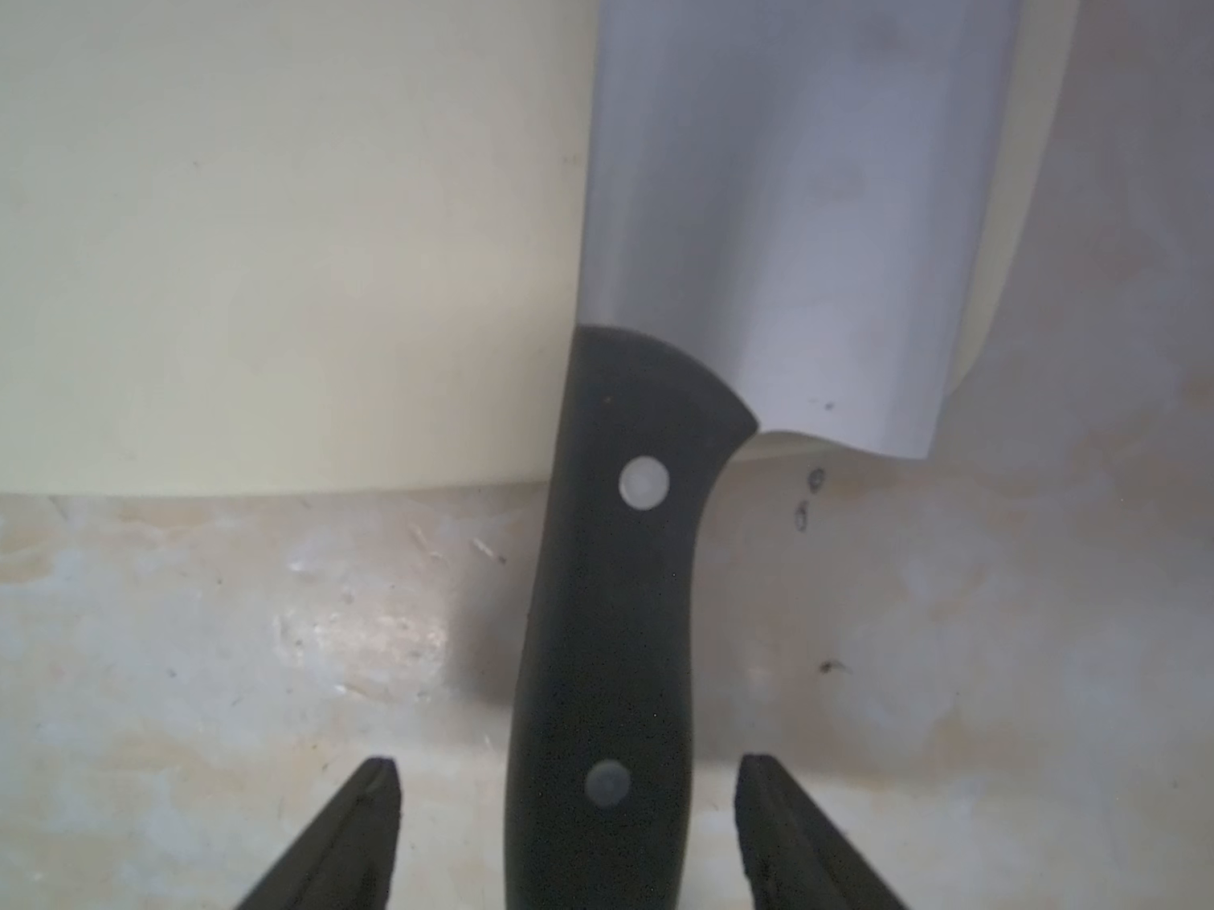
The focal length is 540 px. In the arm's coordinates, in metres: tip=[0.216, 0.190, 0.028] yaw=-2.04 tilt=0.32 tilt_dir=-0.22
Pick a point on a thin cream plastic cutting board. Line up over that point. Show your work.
Thin cream plastic cutting board: pixel (192, 189)
Spot straight below the gripper: (571, 755)
Gap right in the image ≈ -0.068 m
Gap up in the image ≈ 0.090 m
Image right, in the arm's axes = (cos(yaw), sin(yaw)) = (cos(-2.04), sin(-2.04)) = (-0.452, -0.892)
Image up, in the arm's axes = (-sin(yaw), cos(yaw)) = (0.892, -0.452)
Move = gap right × image right + gap up × image up = -0.068 × (-0.452, -0.892) + 0.090 × (0.892, -0.452) = (0.111, 0.020) m
Target = tip + move = (0.216, 0.190) + (0.111, 0.020) = (0.327, 0.210) m
Distance to move = √(0.111² + 0.020²) = 0.113 m
Lined up before moving (within 0.02 m)? 0.113 ≥ 0.02, so no
